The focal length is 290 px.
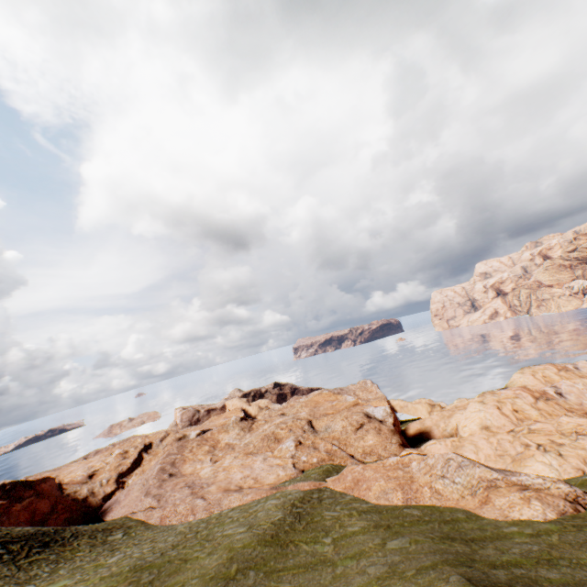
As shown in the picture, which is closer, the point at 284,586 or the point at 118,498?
the point at 284,586

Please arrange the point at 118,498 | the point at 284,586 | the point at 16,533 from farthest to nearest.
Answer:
1. the point at 118,498
2. the point at 16,533
3. the point at 284,586

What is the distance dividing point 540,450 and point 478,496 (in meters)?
8.62

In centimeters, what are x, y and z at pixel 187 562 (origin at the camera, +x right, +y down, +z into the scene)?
(-603, 1532, 1670)

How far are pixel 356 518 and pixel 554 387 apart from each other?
31.5m

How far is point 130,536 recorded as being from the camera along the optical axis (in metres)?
26.5

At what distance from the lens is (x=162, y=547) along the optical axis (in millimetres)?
21031

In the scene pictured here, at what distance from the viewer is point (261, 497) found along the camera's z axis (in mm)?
27562

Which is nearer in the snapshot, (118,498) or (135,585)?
(135,585)

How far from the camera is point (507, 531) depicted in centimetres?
1404

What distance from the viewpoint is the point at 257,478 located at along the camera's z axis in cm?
3378

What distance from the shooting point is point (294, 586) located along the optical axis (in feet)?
41.3

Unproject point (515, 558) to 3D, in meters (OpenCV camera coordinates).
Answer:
(8.43, 10.07, 11.16)

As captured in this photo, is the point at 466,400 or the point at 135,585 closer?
the point at 135,585

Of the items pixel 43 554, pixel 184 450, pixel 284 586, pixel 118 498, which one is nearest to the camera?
pixel 284 586

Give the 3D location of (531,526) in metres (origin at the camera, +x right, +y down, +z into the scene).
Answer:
(11.50, 11.28, 14.18)

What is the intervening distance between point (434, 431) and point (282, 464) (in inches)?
959

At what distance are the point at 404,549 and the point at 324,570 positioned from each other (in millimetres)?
3752

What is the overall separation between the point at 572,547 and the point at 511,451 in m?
13.8

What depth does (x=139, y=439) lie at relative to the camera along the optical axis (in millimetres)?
68000

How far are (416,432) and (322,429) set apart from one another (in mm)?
15585

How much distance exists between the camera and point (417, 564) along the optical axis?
451 inches

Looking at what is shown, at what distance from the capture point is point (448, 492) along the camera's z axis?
776 inches
